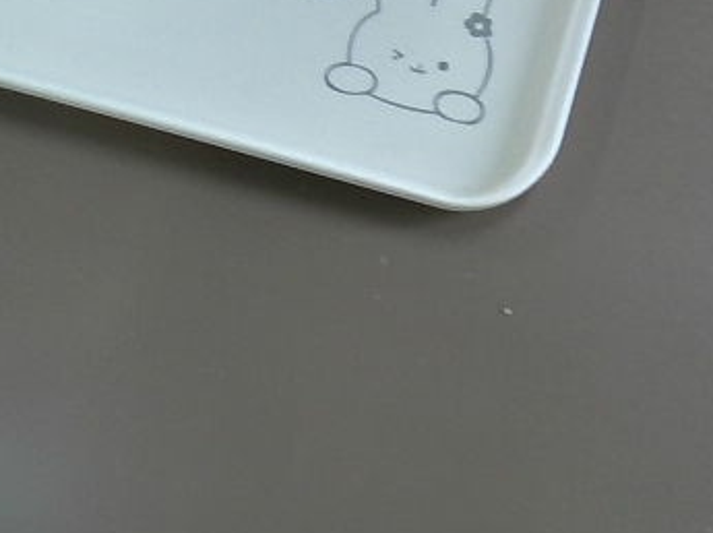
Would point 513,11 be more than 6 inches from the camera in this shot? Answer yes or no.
Yes.

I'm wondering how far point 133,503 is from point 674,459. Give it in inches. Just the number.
7.2

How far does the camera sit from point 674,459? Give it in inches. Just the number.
12.2

